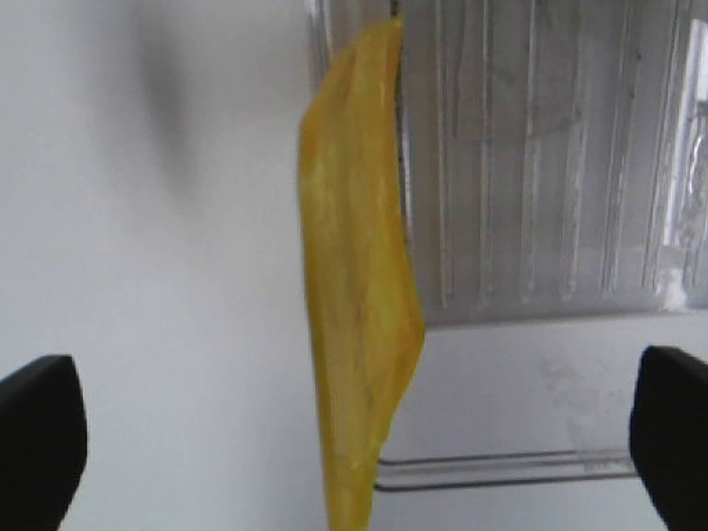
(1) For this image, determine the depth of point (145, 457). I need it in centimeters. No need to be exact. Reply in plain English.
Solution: From where the picture was taken, point (145, 457) is about 22 centimeters away.
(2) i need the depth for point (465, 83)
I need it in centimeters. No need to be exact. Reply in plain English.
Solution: Point (465, 83) appears at a camera distance of 16 centimeters.
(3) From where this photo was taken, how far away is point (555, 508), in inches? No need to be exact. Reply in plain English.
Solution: In camera coordinates, point (555, 508) has a depth of 9 inches.
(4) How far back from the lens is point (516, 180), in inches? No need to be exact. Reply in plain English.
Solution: The camera is separated from point (516, 180) by 7 inches.
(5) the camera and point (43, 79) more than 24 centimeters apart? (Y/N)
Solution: N
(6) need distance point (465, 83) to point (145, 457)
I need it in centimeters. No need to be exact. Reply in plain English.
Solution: The 3D distance between point (465, 83) and point (145, 457) comes to 15 centimeters.
